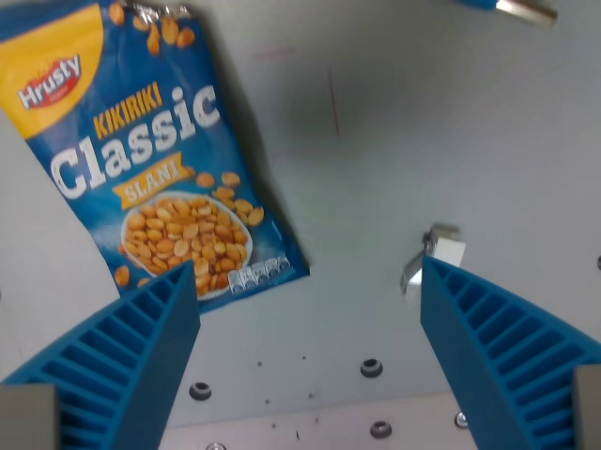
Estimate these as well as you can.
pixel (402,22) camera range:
14 inches
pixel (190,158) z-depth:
14 inches
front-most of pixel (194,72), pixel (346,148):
pixel (194,72)
